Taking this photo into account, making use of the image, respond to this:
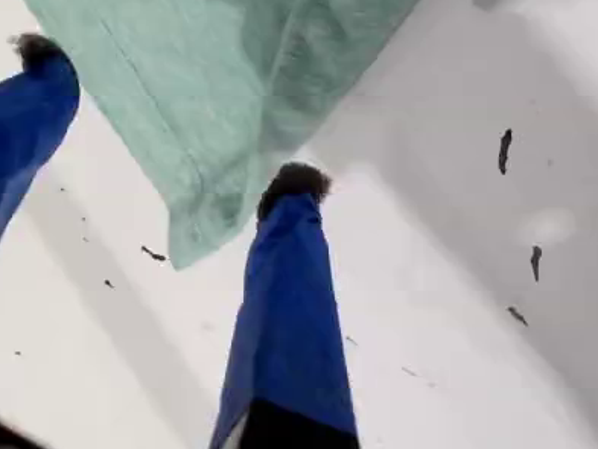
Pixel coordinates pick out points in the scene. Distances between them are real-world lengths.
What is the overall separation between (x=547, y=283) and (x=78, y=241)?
0.590 feet

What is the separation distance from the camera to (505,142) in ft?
0.615

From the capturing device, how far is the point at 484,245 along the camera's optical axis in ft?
0.666

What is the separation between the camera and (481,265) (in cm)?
20.6

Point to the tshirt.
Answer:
(239, 0)

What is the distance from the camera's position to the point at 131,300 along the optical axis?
286 mm

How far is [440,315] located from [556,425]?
44mm

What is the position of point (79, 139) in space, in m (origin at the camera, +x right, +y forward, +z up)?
(-0.079, 0.266, 0.031)

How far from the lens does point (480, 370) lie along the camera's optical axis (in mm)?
221

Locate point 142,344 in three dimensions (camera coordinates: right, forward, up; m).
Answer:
(-0.062, 0.292, -0.048)

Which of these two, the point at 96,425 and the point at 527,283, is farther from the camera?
the point at 96,425

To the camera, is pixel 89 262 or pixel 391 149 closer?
pixel 391 149

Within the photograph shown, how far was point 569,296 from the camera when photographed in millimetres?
197

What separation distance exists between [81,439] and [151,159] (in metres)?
0.162

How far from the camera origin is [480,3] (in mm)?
177

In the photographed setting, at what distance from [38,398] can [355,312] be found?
189mm

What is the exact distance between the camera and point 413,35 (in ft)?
0.616
